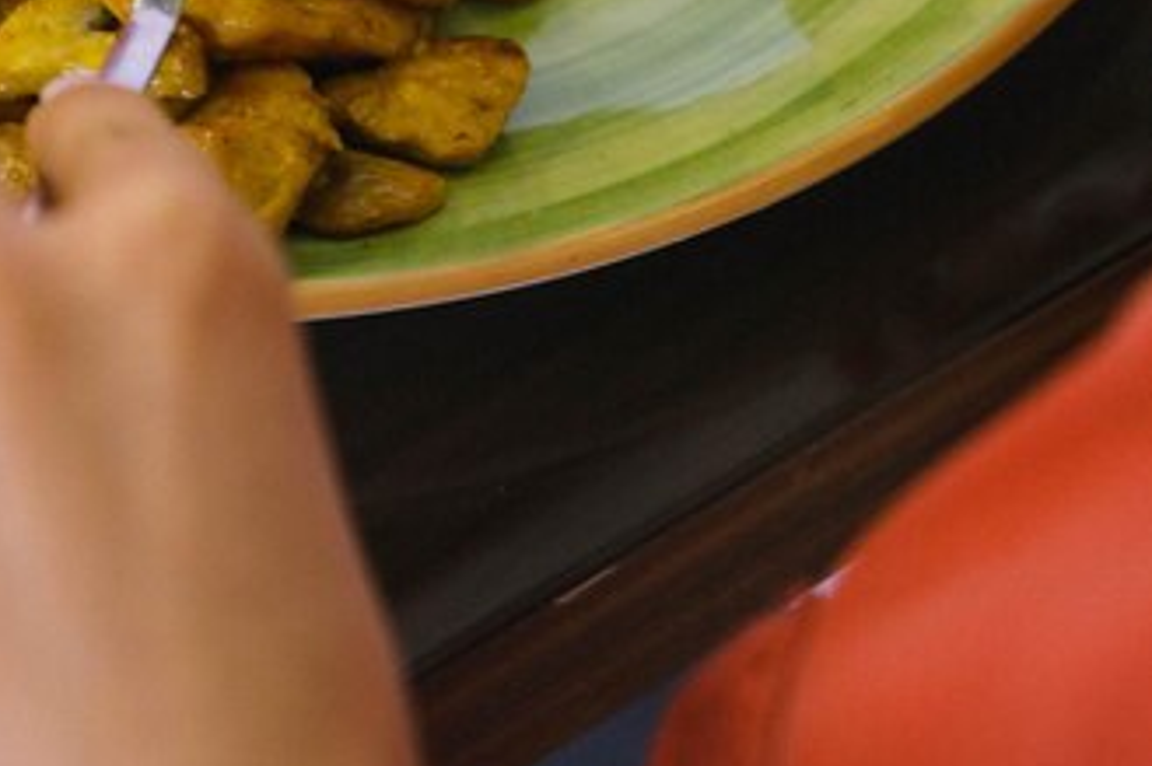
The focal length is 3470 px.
- Range to the chicken piece at <299, 22>, in inches? A rough figure will do.
= 20
- Which has the larger depth value, pixel <740, 564> or pixel <246, 732>?
= pixel <740, 564>
- Give an estimate of the distance between the chicken piece at <299, 22> and pixel <320, 197>. In inches, please. A rough figure will do.
= 1
- For this image, is pixel <257, 477> less than 10 inches away from the camera? True or false?
= false
- Estimate depth: pixel <320, 197>. In inches, please. A rough figure will do.
= 20
- Distance between pixel <246, 732> and pixel <257, 477> please
In inches, please. A rough figure will do.
= 1
